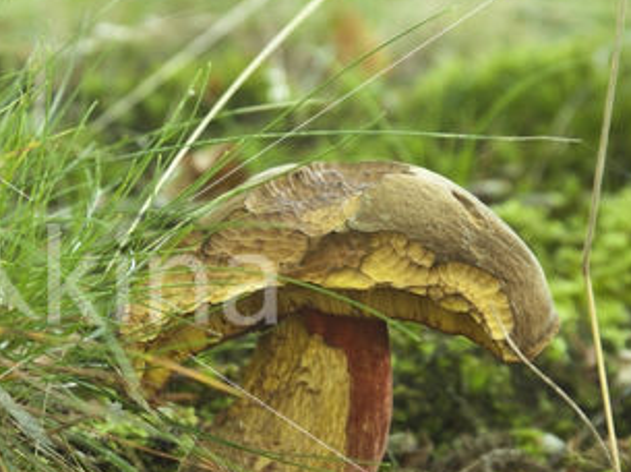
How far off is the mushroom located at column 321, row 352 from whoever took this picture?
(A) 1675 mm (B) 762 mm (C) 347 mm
C
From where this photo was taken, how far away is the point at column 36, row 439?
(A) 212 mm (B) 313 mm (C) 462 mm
B
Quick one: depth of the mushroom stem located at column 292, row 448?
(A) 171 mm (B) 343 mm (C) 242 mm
B
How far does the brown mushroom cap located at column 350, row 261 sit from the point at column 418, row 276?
13 mm
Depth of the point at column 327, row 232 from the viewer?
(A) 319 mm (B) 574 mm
A
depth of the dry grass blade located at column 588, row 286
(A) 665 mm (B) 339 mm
B
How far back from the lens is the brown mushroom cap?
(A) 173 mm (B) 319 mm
B
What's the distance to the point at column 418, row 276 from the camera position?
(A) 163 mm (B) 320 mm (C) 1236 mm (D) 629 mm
B
